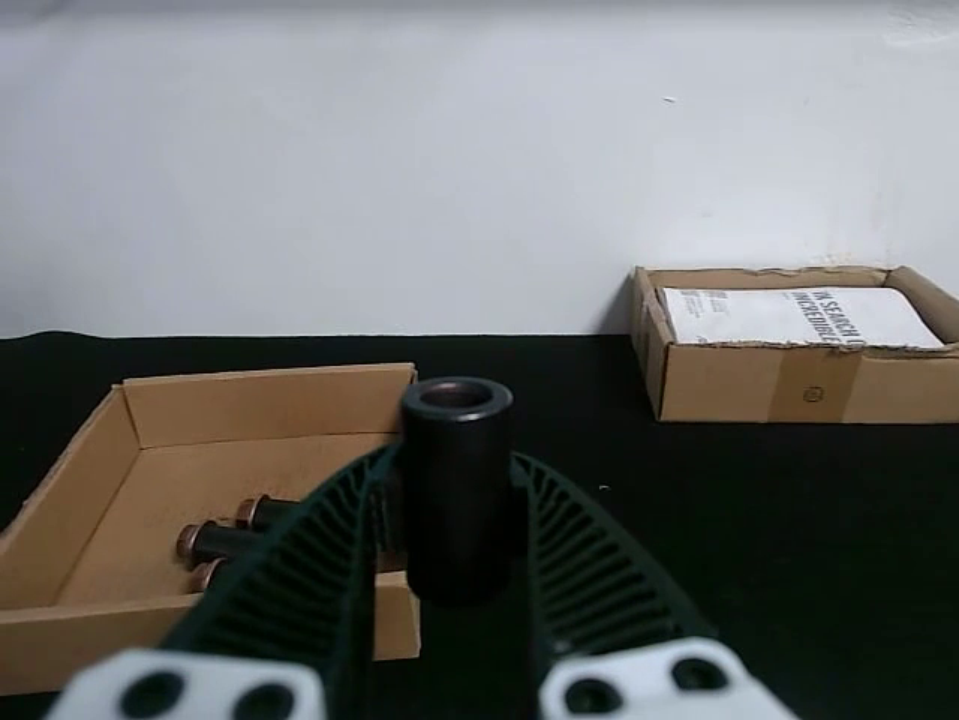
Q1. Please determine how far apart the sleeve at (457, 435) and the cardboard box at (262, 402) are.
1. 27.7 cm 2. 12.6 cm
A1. 1. 27.7 cm

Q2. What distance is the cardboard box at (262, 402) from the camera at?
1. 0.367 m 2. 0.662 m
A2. 1. 0.367 m

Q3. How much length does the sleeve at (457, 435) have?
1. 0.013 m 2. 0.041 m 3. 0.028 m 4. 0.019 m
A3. 2. 0.041 m

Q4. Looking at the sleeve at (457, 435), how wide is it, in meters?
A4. 0.019 m

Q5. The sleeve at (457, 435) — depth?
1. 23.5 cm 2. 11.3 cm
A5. 2. 11.3 cm

